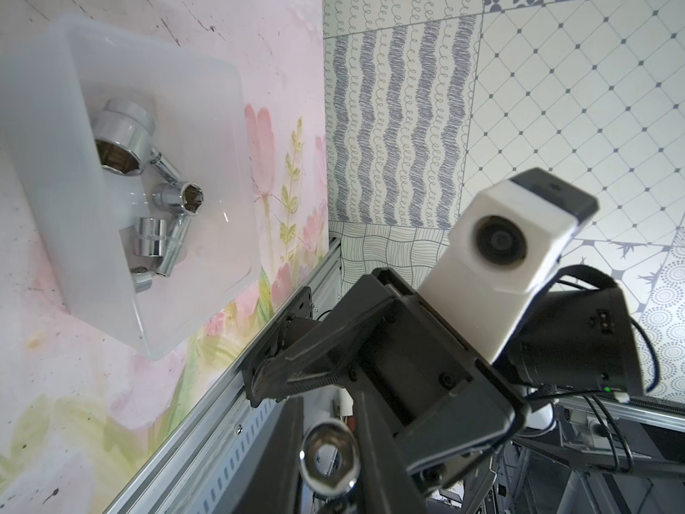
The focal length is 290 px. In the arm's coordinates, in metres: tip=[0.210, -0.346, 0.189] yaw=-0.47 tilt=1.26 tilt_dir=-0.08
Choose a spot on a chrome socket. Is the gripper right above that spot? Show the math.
Chrome socket: pixel (329, 458)
Spot straight below the gripper: (15, 342)
Offset right in the image ≈ -0.025 m, ignoring height (the point only appears right of the landing spot because of the viewpoint)
Offset up in the image ≈ 0.007 m, ignoring height (the point only appears below the landing spot because of the viewpoint)
Image right, in the arm's axes = (cos(yaw), sin(yaw)) = (cos(-0.47), sin(-0.47)) = (0.892, -0.453)
Image up, in the arm's axes = (-sin(yaw), cos(yaw)) = (0.453, 0.892)
Move = offset right × image right + offset up × image up = -0.025 × (0.892, -0.453) + 0.007 × (0.453, 0.892) = (-0.019, 0.018) m
Target = tip + move = (0.210, -0.346) + (-0.019, 0.018) = (0.191, -0.328) m
Distance to move = √((-0.019)² + 0.018²) = 0.026 m
Lined up (within 0.02 m)? 0.026 ≥ 0.02, so no
